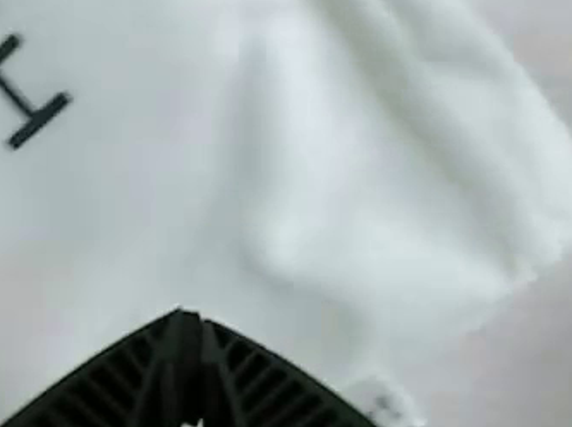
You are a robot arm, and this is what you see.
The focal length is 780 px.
Operator: How far does the camera sit from the spot at pixel (189, 144)?
Robot: roughly 166 millimeters
Operator: checking depth order, the spot at pixel (299, 72) or the spot at pixel (239, 388) nearer the camera?
Robot: the spot at pixel (239, 388)
Operator: Distance, the white shirt at (203, 71) to the spot at pixel (74, 263)?
Robot: roughly 52 millimeters
Operator: How much greater is the camera distance to the spot at pixel (528, 350) than to the spot at pixel (217, 148)?
Robot: roughly 30 millimeters
Operator: What's the depth to the white shirt at (203, 71)?
Robot: roughly 160 millimeters
Operator: How far away from the viewer does the spot at pixel (471, 179) sit?
Robot: roughly 172 millimeters
Operator: At what distance from the camera does the spot at pixel (74, 263) appear?
Robot: roughly 171 millimeters
